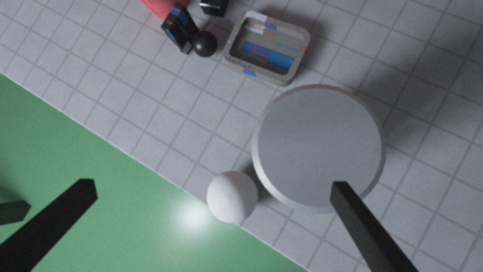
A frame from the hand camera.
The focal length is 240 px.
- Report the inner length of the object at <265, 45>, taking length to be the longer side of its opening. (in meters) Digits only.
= 0.07
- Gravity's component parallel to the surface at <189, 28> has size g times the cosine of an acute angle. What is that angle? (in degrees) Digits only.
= 0
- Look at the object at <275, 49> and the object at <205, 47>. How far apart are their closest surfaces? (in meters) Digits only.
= 0.01
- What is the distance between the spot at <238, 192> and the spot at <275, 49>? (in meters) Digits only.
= 0.15
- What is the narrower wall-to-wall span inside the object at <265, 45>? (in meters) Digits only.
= 0.05
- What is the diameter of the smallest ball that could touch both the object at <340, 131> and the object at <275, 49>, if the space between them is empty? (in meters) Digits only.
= 0.04
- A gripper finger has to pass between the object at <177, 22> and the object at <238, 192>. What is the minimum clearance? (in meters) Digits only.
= 0.14
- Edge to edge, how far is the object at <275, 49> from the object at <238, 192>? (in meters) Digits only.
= 0.10
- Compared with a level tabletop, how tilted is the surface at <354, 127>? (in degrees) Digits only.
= 0
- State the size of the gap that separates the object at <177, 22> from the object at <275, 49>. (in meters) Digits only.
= 0.04
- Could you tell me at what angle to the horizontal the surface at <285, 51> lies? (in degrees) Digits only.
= 0
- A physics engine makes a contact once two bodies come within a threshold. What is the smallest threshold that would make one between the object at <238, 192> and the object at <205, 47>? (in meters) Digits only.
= 0.12
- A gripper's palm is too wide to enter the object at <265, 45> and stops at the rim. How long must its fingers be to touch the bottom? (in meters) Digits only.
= 0.01
